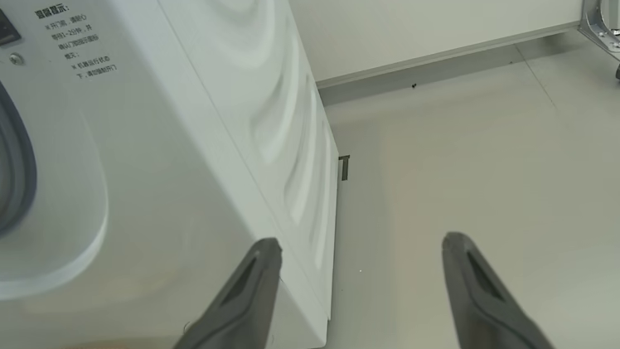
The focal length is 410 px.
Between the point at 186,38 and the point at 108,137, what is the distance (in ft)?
0.314

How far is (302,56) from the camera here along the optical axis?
2.238 ft

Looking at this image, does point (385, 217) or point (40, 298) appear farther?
point (385, 217)

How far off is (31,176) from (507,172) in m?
0.662

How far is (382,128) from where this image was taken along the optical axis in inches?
35.17

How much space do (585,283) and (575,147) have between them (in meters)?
0.286

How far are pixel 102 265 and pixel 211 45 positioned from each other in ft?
0.804

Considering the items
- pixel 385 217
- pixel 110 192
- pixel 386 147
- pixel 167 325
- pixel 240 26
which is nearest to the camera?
pixel 110 192

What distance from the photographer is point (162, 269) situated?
1.406 feet

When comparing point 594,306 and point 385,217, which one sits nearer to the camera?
point 594,306

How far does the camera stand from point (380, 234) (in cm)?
66.8

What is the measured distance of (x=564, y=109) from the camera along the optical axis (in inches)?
29.89

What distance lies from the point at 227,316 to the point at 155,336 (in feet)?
1.672

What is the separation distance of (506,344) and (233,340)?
0.051m

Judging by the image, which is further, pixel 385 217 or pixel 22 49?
pixel 385 217

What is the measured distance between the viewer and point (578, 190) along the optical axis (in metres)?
0.608

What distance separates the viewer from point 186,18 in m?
0.341

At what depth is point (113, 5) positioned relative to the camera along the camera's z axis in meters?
0.264

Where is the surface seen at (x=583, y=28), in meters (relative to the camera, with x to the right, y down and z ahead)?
(0.611, -0.330, 0.853)

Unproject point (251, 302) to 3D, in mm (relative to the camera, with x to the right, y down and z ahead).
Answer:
(-12, 26, 85)

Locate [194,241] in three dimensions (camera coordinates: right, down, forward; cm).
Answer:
(-10.8, 6.4, 39.6)

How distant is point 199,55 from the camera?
0.348m

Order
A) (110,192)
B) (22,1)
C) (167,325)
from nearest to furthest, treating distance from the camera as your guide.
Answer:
(22,1), (110,192), (167,325)
